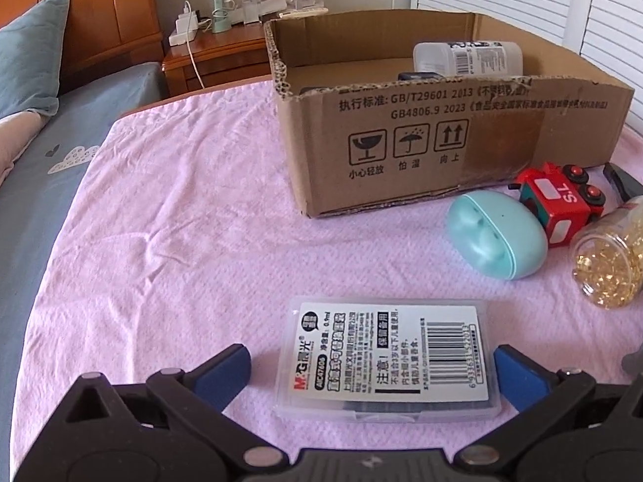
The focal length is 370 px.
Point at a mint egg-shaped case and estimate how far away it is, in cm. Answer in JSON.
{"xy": [497, 241], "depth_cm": 17.2}
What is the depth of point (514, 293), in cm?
17.5
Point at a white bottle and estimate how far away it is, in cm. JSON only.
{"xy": [467, 59], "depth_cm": 26.4}
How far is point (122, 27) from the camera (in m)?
0.672
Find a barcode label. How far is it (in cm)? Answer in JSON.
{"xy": [391, 357], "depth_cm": 14.1}
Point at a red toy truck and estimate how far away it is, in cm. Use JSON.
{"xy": [561, 206], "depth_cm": 18.0}
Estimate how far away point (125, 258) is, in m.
0.187
